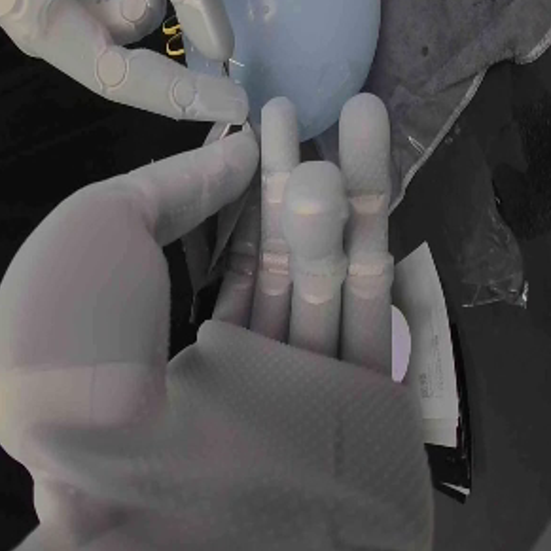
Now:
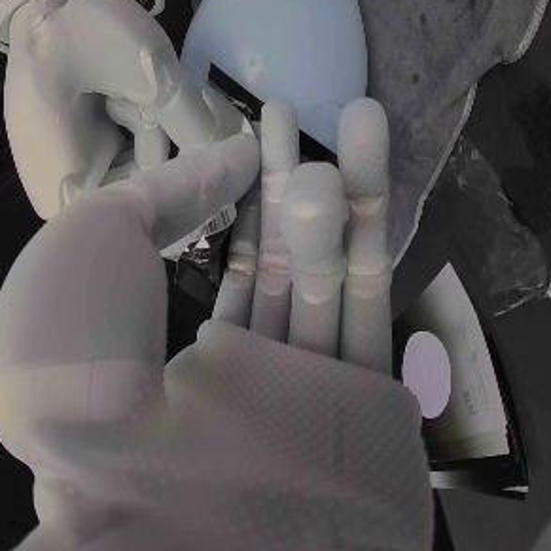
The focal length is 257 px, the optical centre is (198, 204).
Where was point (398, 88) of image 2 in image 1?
[406, 55]
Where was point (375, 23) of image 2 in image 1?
out of view
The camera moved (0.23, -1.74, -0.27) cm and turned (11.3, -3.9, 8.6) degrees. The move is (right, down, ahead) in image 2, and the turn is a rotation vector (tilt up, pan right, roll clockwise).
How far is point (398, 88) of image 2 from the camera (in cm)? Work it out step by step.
Match in image 1: (406, 55)
Lens distortion: too large to triangulate
Depth ≈ 17.9 cm
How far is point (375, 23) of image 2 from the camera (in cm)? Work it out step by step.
Match in image 1: out of view, so can't triangulate
Depth ≈ 18.0 cm
